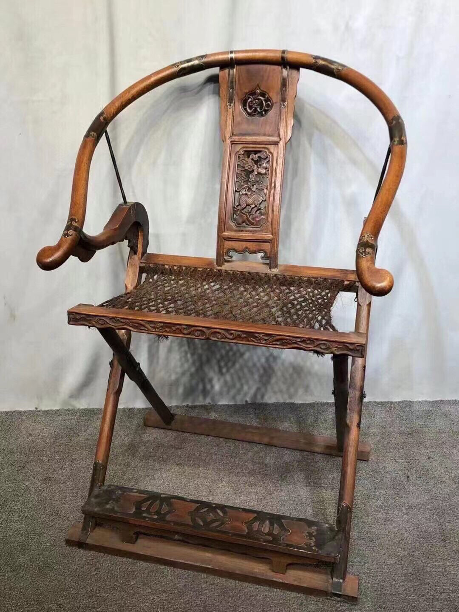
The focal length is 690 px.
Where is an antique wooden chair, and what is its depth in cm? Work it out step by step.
Position in the image: (231, 318)
Opposite edges: (224, 575), (246, 54)
Size in the image = √((246 − 224)² + (575 − 54)²) = 521 px
True size ≈ 110.1 cm
Depth = focal length × true size / size in the image = 690 × 110.1 / 521 = 145.8 cm
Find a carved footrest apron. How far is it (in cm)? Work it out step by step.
Position in the image: (213, 538)
Opposite edges: (83, 511), (357, 578)
Size in the image = √((357 − 83)² + (578 − 511)²) = 282 px
True size ≈ 57.4 cm
Depth = focal length × true size / size in the image = 690 × 57.4 / 282 = 140.4 cm
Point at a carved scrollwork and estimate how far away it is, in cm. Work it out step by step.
Position in the image: (219, 334)
Opposite edges: (68, 317), (364, 351)
Size in the image = √((364 − 68)² + (351 − 317)²) = 298 px
True size ≈ 55.0 cm
Depth = focal length × true size / size in the image = 690 × 55.0 / 298 = 127.3 cm
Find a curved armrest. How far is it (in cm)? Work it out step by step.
Position in the image: (232, 58)
Opposite edges: (76, 168), (404, 140)
Size in the image = √((404 − 76)² + (168 − 140)²) = 329 px
True size ≈ 68.6 cm
Depth = focal length × true size / size in the image = 690 × 68.6 / 329 = 143.9 cm
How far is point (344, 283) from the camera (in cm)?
153.4
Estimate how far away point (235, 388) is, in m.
1.961
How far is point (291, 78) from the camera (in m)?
1.541
